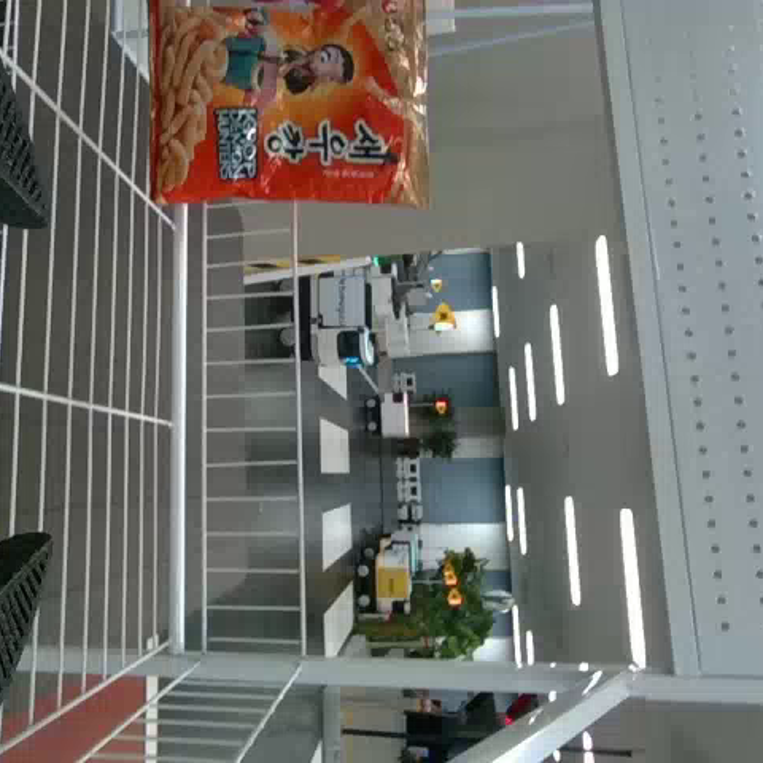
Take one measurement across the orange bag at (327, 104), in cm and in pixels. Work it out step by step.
True size ≈ 20.5 cm
Endpoints: (151, 104), (425, 104)
Size in pixels = 425 - 151 = 274 px
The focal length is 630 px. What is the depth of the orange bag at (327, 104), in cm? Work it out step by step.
Depth = focal length × true size / size in pixels = 630 × 20.5 / 274 = 47.1 cm
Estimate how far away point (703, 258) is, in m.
0.432
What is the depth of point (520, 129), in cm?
150.2
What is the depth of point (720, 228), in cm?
43.4
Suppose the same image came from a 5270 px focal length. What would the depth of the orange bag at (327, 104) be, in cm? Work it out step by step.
Depth = focal length × true size / size in pixels = 5270 × 20.5 / 274 = 394.3 cm
